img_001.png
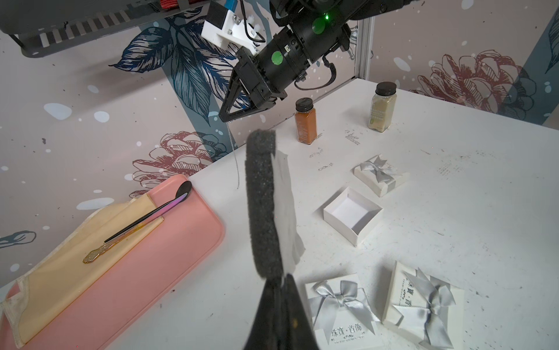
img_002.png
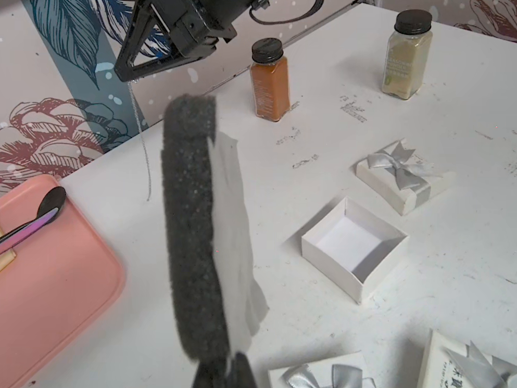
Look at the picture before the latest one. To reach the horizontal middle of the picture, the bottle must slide left.
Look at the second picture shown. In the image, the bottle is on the right.
